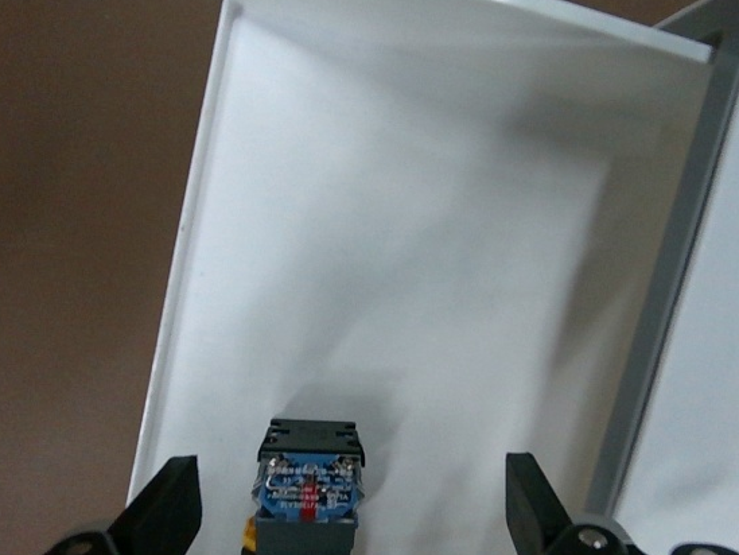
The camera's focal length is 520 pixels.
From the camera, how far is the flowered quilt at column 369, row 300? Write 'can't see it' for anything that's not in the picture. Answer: can't see it
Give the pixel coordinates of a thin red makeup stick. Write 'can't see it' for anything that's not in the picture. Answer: can't see it
